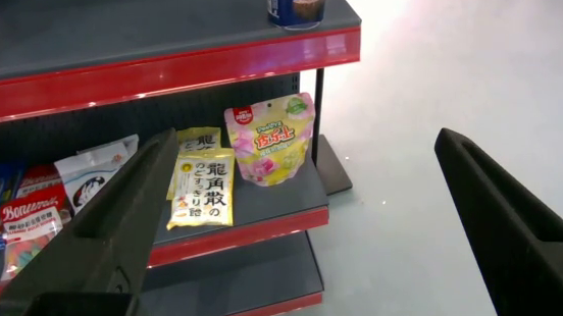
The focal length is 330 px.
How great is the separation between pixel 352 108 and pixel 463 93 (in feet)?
1.992

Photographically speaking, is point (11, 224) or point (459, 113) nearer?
point (11, 224)

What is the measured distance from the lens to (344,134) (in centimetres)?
160.1

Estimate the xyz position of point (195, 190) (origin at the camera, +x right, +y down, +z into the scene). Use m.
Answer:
(-0.187, 0.070, 0.729)

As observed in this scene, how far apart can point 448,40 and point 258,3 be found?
195.3cm

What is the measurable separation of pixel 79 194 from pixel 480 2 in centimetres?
257.3

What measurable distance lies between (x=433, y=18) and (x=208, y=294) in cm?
207.5

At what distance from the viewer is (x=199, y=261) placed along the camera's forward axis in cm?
104.9

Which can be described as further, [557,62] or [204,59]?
[557,62]

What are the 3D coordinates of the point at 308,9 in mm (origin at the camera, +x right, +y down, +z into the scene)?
(30, -163, 366)

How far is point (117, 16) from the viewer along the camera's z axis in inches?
15.99

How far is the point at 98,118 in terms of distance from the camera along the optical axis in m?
0.787

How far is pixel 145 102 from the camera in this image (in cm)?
78.8

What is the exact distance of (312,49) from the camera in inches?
15.38

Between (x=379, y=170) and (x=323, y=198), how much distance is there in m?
0.803

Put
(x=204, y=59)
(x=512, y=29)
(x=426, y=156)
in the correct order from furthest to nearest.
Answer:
(x=512, y=29) > (x=426, y=156) > (x=204, y=59)

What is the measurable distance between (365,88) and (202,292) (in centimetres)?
128.2

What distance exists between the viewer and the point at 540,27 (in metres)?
2.075

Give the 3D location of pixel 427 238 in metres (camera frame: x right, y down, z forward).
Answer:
(0.565, 0.310, 1.306)

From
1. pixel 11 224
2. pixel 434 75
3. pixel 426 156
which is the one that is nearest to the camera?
pixel 11 224

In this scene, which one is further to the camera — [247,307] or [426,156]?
[426,156]

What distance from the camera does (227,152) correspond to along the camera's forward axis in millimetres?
780

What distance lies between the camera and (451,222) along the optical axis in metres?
1.341
